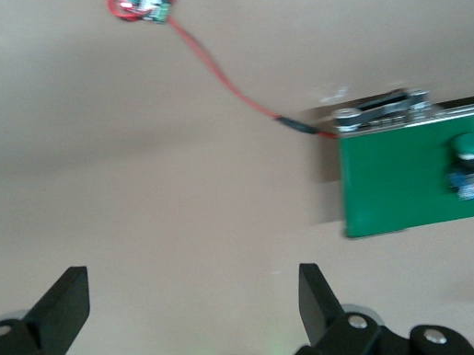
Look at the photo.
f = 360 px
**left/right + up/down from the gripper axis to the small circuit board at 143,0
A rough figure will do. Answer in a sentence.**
To line the gripper up with the small circuit board at 143,0 in its own frame, it should move 3 inches to the left and 8 inches up.

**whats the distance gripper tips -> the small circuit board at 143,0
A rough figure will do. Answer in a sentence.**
The separation between the fingertips and the small circuit board at 143,0 measures 13 inches.

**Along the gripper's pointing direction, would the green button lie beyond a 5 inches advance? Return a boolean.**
true

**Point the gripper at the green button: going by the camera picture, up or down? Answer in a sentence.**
Seen from the hand camera, aiming at the green button calls for a shift up.

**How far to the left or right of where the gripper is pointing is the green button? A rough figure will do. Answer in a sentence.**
To line the gripper up with the green button, it needs to move 12 inches to the right.

